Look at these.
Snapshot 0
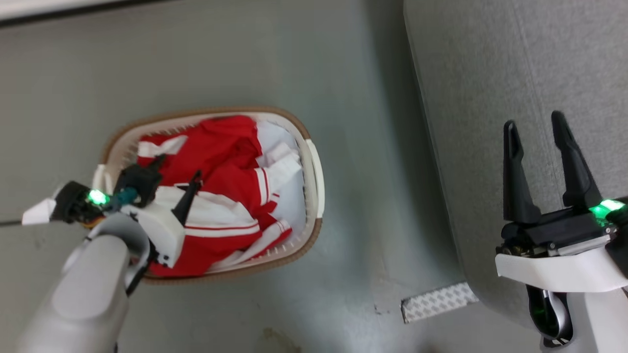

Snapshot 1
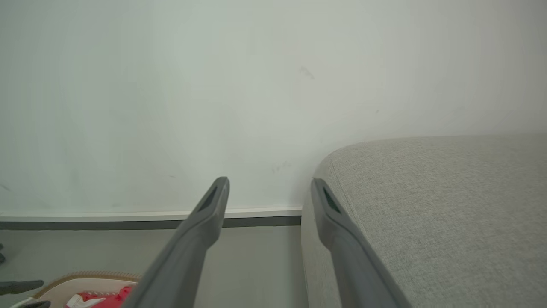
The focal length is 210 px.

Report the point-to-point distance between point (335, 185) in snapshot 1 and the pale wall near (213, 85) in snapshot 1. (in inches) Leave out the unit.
12.5

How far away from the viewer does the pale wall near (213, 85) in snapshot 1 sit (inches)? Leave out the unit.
16.8

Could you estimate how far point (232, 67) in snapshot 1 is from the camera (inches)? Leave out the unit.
16.0

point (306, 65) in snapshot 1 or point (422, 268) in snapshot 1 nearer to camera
point (422, 268) in snapshot 1

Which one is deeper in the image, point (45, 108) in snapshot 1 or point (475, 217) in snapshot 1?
point (45, 108) in snapshot 1

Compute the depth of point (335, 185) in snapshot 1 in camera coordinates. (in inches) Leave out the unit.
11.3

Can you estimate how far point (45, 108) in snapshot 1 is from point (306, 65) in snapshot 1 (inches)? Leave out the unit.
23.3

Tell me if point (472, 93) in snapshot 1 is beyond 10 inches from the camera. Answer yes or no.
Yes.

